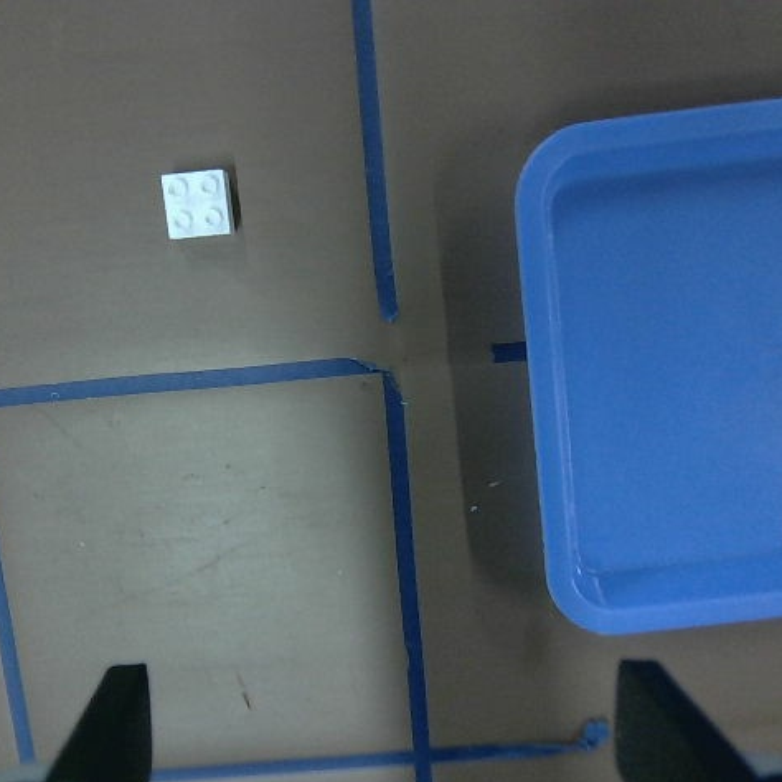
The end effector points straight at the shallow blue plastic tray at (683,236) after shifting 6.9 inches right and 4.6 inches up.
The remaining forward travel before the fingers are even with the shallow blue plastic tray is 9.9 inches.
